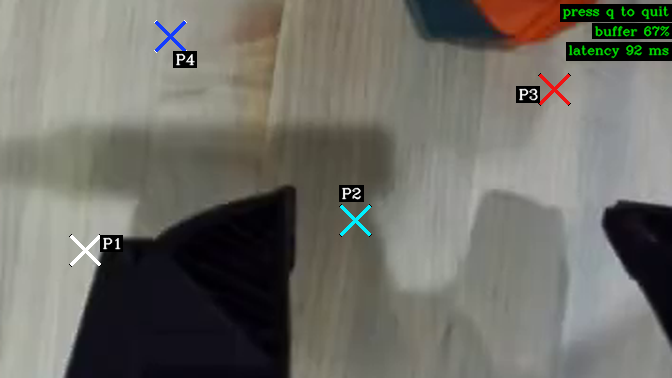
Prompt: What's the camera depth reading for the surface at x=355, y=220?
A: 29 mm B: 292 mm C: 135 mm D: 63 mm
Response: B

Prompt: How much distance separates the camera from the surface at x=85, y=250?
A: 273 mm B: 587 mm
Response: A

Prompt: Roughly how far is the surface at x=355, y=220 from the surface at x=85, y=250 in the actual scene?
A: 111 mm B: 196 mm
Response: A

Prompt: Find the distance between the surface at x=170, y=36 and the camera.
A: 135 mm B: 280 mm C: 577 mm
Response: B

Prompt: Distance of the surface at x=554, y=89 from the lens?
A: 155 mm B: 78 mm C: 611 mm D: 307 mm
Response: D

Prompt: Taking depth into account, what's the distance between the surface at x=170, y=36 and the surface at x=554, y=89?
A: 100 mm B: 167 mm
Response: B

